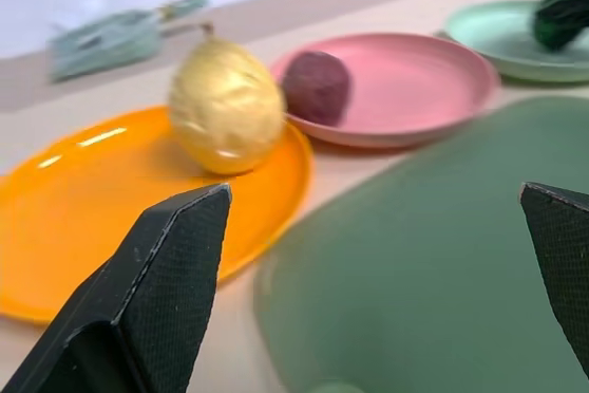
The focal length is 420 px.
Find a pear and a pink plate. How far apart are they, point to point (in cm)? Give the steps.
Pear: at (226, 100), depth ≈ 23.8 cm
Pink plate: at (418, 85), depth ≈ 37.0 cm
Offset in the image plane ≈ 13.8 cm
Depth offset = 37.0 − 23.8 = 13.2 cm
Total distance = √(offset in the image plane² + depth offset²) = √(13.8² + 13.2²) = 19.1 cm
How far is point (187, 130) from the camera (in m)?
0.243
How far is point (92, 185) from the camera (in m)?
0.274
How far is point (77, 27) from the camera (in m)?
0.546
